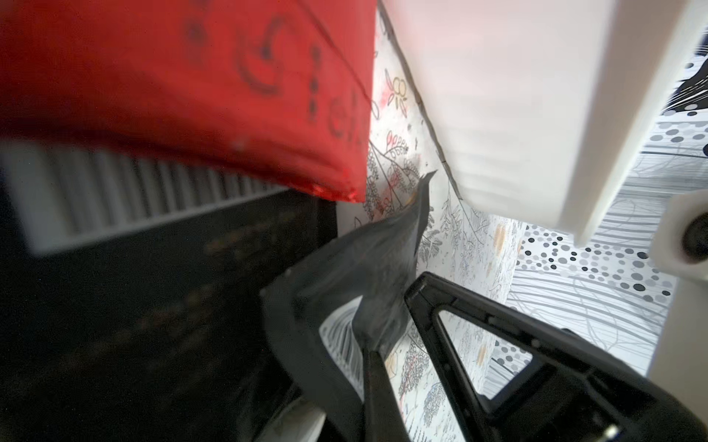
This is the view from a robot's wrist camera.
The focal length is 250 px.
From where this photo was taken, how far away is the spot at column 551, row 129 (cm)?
7.2cm.

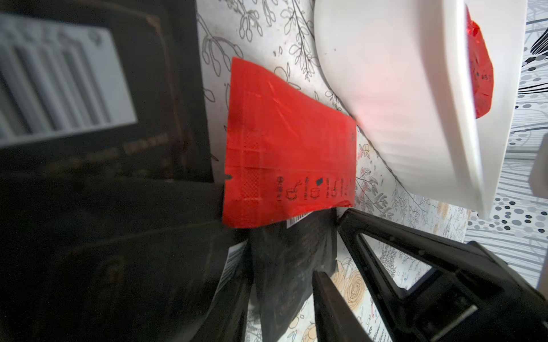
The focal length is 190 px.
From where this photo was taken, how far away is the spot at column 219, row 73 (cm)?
8.0cm.

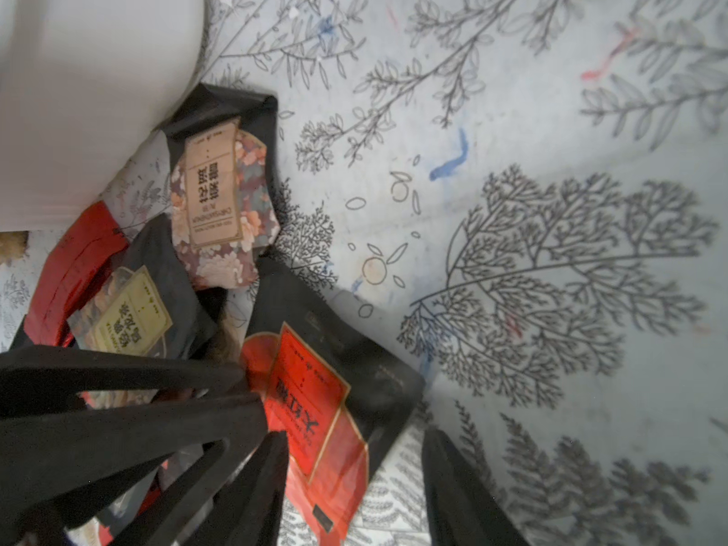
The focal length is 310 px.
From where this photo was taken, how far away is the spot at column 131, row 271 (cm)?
16.3cm.

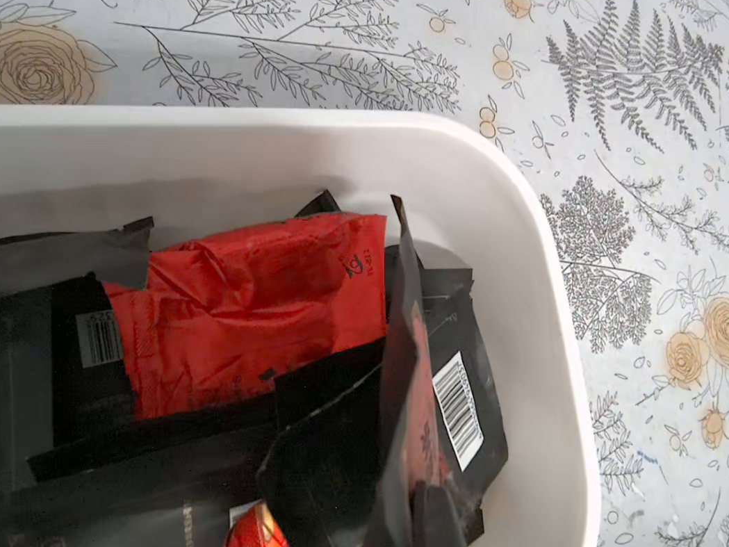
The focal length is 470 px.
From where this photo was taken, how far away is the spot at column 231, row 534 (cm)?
13.2cm.

